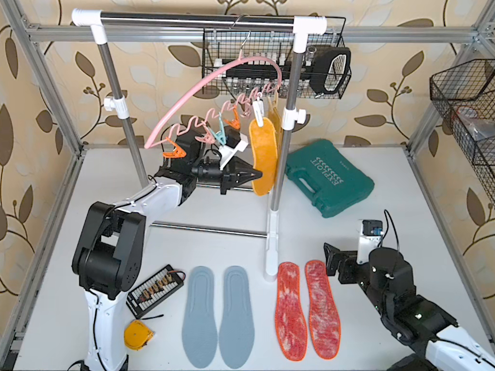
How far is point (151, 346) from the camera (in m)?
0.824
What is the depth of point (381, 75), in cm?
104.8
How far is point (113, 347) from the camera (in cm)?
63.1
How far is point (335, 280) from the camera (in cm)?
92.5
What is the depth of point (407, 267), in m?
0.597
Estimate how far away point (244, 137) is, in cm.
79.6
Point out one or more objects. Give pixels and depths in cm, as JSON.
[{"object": "green plastic tool case", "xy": [320, 169], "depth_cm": 109.9}]
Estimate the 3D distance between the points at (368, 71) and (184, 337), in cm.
88.7
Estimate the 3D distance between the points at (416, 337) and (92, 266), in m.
0.532
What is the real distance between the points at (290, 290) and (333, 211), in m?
0.270
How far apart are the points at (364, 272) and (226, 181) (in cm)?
34.3
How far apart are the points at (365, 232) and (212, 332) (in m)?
0.427
